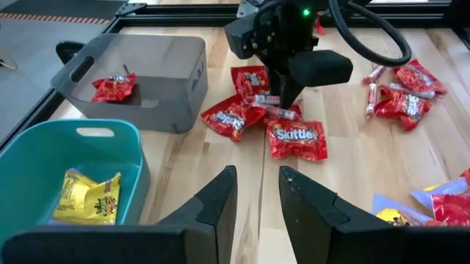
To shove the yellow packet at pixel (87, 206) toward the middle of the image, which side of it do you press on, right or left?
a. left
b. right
a.
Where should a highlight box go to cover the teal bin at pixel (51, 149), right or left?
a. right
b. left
b.
